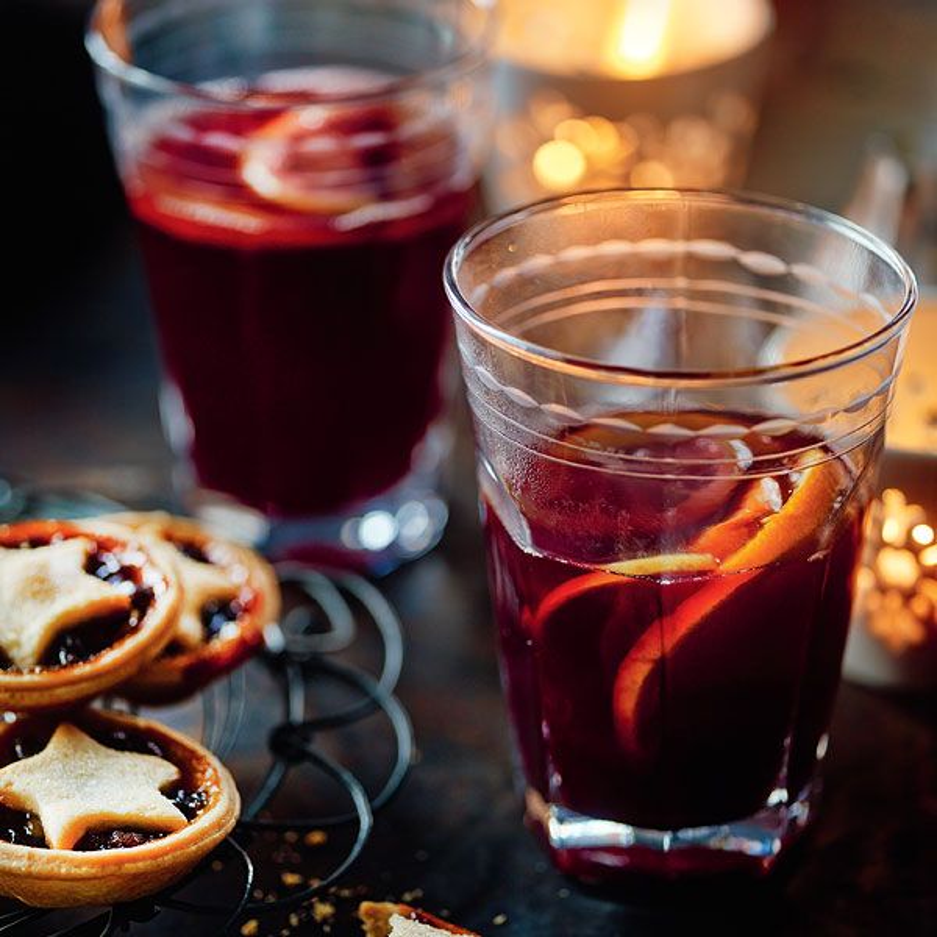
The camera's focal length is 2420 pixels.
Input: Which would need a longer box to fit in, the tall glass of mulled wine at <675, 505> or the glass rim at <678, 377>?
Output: the tall glass of mulled wine
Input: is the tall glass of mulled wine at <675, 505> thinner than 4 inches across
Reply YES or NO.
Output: YES
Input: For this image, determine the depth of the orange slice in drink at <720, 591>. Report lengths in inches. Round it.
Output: roughly 16 inches
